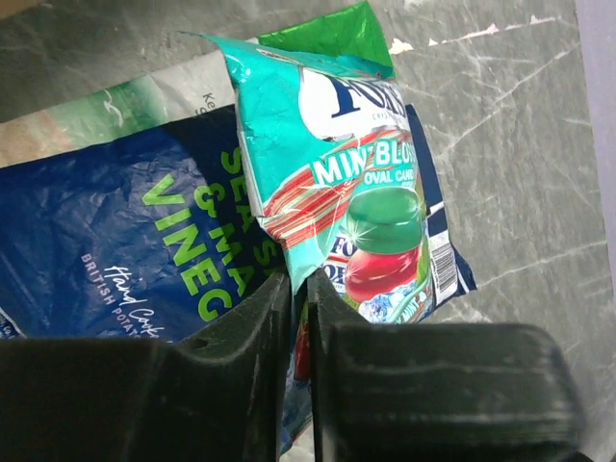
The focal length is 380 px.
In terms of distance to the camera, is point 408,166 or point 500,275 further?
point 500,275

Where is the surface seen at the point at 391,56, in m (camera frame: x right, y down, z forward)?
(0.055, -0.124, 0.272)

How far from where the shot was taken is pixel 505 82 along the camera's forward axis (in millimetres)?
346

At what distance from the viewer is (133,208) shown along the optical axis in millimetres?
131

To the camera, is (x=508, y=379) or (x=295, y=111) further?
(x=295, y=111)

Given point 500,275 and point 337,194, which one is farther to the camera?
point 500,275

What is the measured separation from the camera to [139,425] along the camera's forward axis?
0.112 ft

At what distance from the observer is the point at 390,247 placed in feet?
0.556

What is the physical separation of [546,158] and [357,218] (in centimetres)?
32.8

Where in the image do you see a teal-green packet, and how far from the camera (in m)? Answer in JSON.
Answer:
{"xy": [356, 183], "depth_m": 0.151}

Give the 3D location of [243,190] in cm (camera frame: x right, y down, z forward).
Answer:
(-2.8, -1.5, 15.0)

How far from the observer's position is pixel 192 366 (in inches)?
1.65

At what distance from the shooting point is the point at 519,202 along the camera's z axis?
1.198 feet

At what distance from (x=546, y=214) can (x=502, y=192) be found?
8.2cm

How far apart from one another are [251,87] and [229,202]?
4.7cm

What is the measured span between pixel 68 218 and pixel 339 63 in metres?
0.134

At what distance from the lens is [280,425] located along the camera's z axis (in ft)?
0.414

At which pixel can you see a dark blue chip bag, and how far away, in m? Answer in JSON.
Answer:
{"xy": [106, 241], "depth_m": 0.125}

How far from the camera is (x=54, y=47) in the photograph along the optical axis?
0.542 ft
